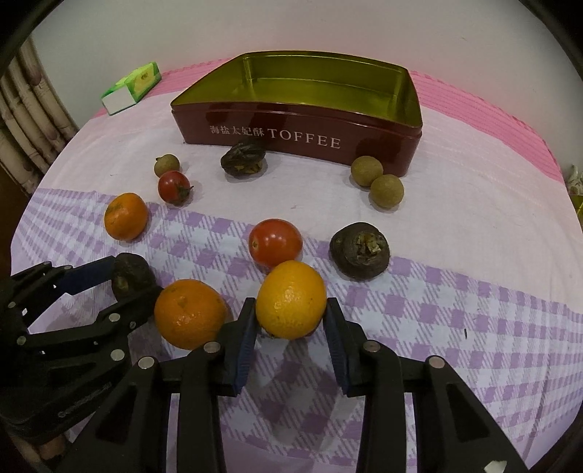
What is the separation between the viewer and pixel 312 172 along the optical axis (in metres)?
0.174

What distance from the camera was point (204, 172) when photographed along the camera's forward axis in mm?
186

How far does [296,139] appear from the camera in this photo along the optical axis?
168mm

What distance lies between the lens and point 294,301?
99mm

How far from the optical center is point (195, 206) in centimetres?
16.9

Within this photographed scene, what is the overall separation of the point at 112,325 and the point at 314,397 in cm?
11.3

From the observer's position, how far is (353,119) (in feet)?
0.445

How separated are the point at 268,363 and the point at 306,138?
163 mm

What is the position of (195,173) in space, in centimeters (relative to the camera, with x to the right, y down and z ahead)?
(-8.6, -6.8, 18.7)

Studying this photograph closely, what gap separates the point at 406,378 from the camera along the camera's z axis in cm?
6.2

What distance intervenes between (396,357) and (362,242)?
69mm

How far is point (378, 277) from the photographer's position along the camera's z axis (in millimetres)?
132

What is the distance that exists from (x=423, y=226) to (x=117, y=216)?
0.771ft

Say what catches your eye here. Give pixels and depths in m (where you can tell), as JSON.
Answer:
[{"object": "lemon-shaped fruit", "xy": [290, 298], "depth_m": 0.099}, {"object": "pink cover", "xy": [474, 98]}]

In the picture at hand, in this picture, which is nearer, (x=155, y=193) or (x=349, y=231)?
(x=349, y=231)

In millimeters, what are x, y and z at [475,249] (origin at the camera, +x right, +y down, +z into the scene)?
(148, 1, 133)

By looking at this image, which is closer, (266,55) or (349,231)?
(349,231)
